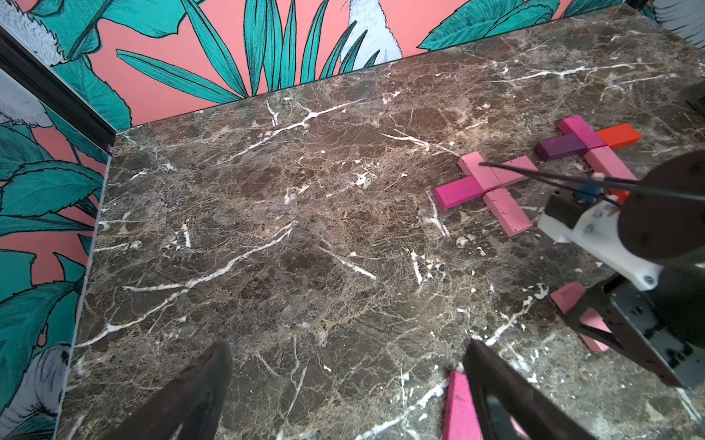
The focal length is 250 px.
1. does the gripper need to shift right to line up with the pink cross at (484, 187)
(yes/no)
yes
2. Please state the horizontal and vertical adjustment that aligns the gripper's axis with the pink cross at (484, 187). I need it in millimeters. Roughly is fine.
194 right; 37 down
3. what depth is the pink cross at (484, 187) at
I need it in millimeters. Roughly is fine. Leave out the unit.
345
